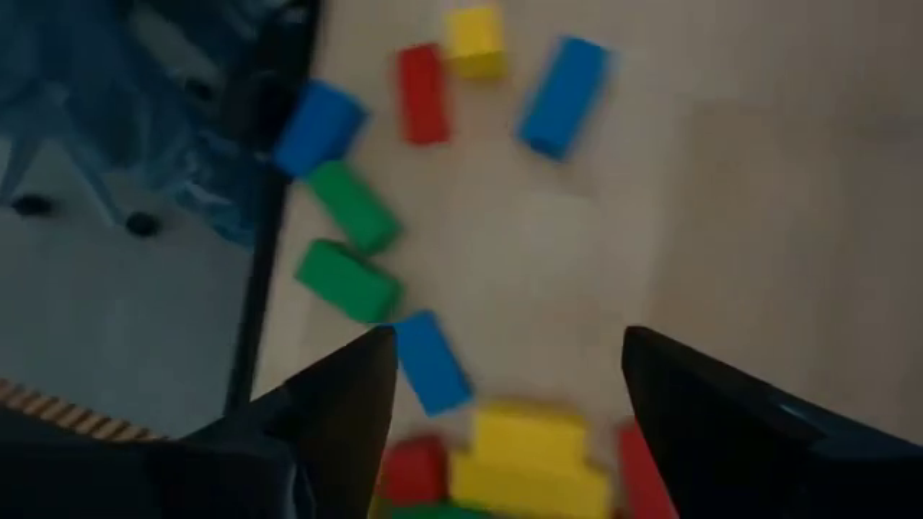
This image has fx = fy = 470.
Q: To carry the green block located at [367, 221] over to the blue block located at [579, 71], should the arm head toward the right side of the frame?
A: yes
Q: Suppose the wrist-camera picture is spun 180 degrees. Of the green block located at [367, 221] or the red block located at [421, 77], which ends up closer to the image's top?
A: the green block
Q: If a detector's box for the blue block located at [579, 71] landed squarely on the green block located at [367, 221], is the box displaced to the right or left of where it belongs?
A: left
Q: If objects were handed over in order from the top of the image to the bottom, which of the blue block located at [579, 71] or the green block located at [367, 221] would be handed over first?
A: the blue block
